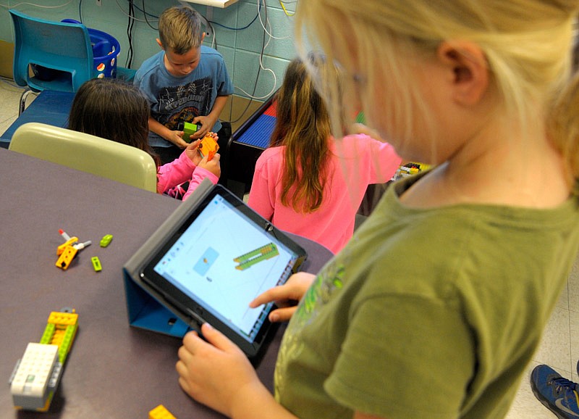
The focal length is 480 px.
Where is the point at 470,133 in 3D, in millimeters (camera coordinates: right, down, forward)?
(142, -59, 379)

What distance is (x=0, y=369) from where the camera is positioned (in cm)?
60

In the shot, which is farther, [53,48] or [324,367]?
[53,48]

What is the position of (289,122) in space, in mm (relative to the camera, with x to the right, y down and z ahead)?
(-1, -235, 1312)

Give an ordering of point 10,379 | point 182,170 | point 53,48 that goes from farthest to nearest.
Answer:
point 53,48
point 182,170
point 10,379

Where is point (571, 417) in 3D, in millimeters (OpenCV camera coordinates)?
(934, 689, 1600)

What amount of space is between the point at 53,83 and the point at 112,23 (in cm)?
92

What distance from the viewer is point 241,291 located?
69 centimetres

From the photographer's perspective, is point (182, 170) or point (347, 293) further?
point (182, 170)

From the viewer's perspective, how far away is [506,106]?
1.14 ft

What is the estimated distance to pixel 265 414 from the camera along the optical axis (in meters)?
0.56

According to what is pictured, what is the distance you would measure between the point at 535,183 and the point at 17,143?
1169 mm

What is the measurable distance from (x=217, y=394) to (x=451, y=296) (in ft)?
1.15

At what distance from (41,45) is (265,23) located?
1.20 meters

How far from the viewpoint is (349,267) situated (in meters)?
0.46

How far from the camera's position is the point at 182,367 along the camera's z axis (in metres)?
0.61

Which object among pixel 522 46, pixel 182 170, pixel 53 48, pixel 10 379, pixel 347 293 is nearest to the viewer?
pixel 522 46

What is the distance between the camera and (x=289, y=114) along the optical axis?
1300mm

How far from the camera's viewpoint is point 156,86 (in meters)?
2.19

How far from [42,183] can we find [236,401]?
0.59 metres

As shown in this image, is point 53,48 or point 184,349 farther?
point 53,48

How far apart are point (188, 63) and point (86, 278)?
1.61 metres

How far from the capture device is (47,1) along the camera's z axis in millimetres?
3088
